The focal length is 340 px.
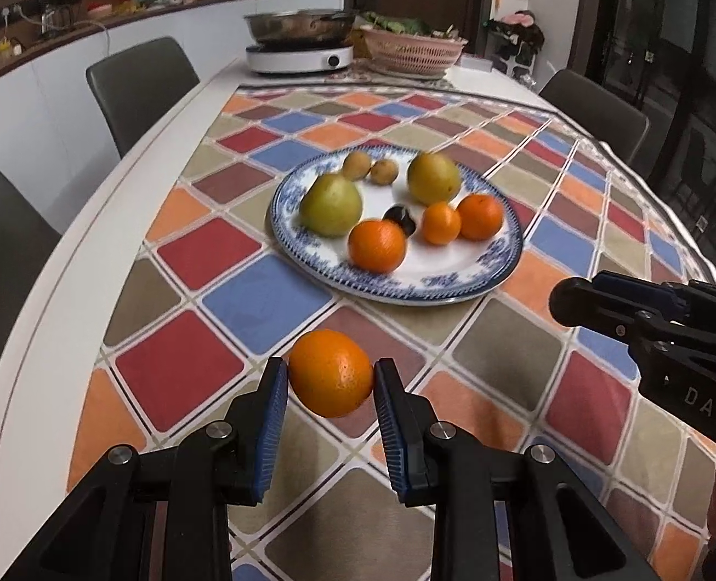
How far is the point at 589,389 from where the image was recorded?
187 millimetres

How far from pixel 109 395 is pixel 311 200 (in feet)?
0.633

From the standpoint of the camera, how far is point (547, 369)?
0.198 metres

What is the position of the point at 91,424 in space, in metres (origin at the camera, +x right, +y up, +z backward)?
(-0.161, -0.085, -0.146)

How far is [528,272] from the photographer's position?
10.05 inches

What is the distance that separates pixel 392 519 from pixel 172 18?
6.413 ft

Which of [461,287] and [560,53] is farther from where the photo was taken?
[560,53]

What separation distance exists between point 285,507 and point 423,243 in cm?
21.1

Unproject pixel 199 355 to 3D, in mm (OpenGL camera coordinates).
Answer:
(-98, -41, -190)

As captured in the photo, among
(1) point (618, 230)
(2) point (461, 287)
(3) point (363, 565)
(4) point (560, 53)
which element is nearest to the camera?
(3) point (363, 565)

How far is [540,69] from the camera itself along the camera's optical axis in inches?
60.90

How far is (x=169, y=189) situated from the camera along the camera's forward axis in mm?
305

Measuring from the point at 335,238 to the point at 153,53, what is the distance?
814 mm

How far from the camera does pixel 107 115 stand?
0.486 meters

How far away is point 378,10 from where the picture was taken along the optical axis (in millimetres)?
1626

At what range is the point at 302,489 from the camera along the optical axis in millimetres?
146

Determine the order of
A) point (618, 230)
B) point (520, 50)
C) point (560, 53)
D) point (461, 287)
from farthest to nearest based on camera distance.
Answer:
1. point (520, 50)
2. point (560, 53)
3. point (618, 230)
4. point (461, 287)

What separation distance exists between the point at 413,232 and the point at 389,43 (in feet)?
1.801

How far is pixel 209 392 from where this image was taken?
0.574ft

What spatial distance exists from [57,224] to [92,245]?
730 millimetres

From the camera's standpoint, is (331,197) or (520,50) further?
(520,50)

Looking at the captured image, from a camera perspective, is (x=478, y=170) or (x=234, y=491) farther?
(x=478, y=170)

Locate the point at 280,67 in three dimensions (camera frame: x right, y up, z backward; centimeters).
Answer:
(-15.0, 46.0, -57.1)
